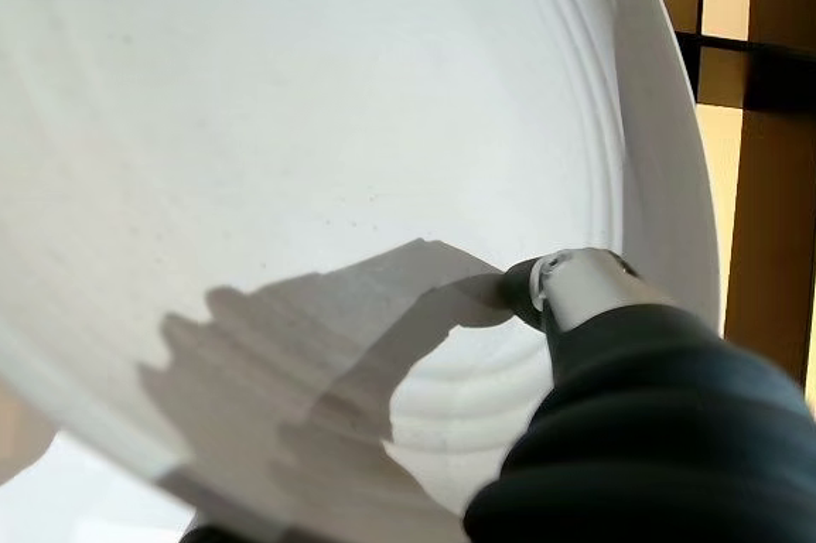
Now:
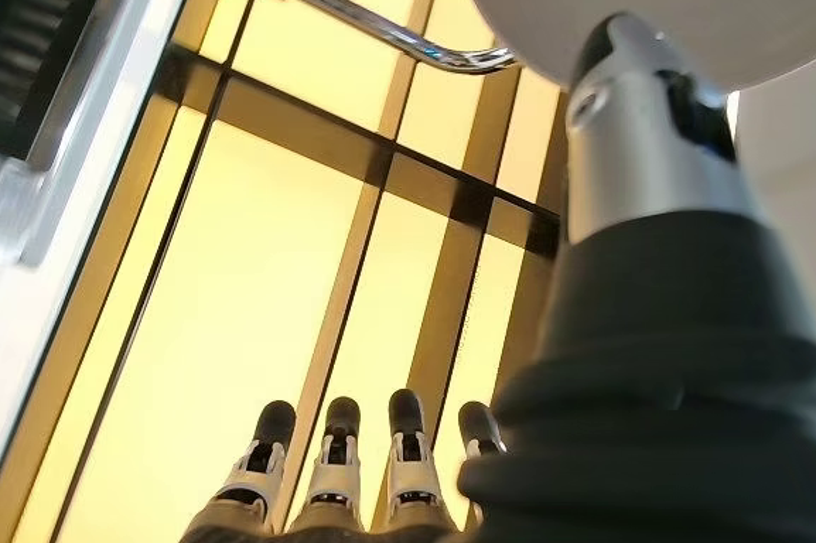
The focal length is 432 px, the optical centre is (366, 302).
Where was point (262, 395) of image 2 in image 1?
[469, 334]
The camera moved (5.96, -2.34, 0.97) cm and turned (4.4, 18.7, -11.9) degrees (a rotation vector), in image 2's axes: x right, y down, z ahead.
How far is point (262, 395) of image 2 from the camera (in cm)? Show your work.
In image 1: (469, 334)
Lens distortion: small
With the camera's turn undone = (469, 334) rotated by (-4.4, -18.7, 11.9) degrees = (315, 372)
Parallax in x = 315 − 262 = 53 px
Pixels from centre = 315 − 366 = -51 px
Depth = (focal length × move right − pixels from centre × move ahead) / parallax = (432 × 5.96 − (-51) × 0.97) / 53 = (2574.72 − (-49.47)) / 53 = 2624.19 / 53 = 49.5 cm
